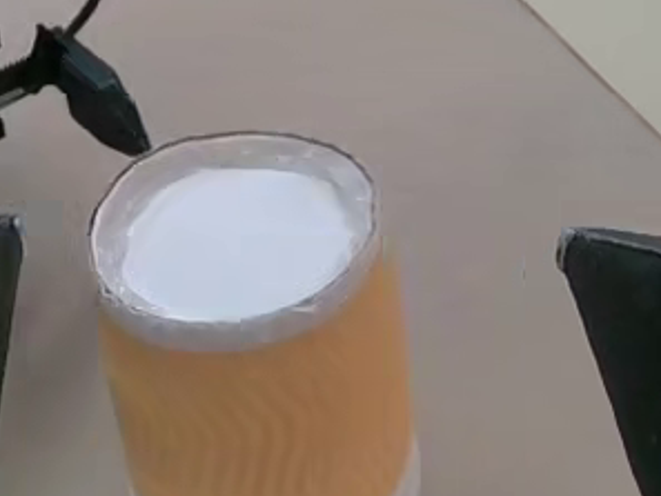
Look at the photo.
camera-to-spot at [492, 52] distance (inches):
19.5
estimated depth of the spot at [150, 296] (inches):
7.2
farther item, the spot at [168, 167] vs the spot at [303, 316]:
spot at [168, 167]
